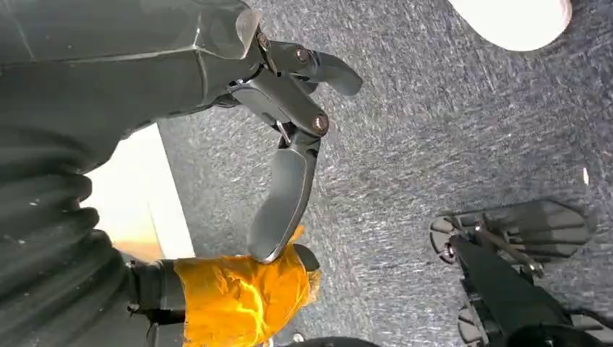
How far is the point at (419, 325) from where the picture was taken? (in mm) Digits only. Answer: 690
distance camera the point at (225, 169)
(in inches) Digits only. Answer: 43.0
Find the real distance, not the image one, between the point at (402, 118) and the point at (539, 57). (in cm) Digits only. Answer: 25.3
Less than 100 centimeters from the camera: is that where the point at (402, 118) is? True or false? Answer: True
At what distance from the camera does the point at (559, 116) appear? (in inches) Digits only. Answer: 19.7
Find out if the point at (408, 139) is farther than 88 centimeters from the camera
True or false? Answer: False
